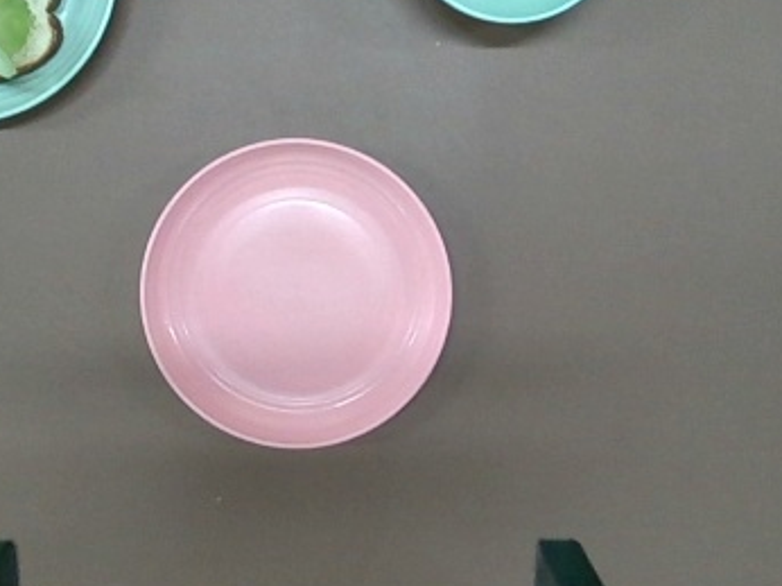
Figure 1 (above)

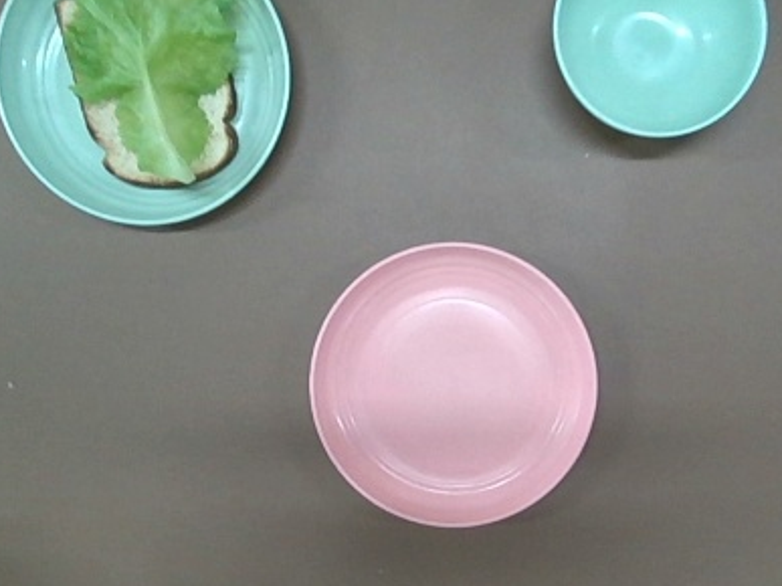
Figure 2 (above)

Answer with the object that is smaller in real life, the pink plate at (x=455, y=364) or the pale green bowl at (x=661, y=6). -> the pale green bowl
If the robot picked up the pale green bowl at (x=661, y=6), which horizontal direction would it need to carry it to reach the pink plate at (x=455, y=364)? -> left
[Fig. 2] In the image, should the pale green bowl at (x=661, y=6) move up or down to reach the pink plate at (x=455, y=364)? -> down
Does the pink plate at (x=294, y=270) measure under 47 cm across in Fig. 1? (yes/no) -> yes
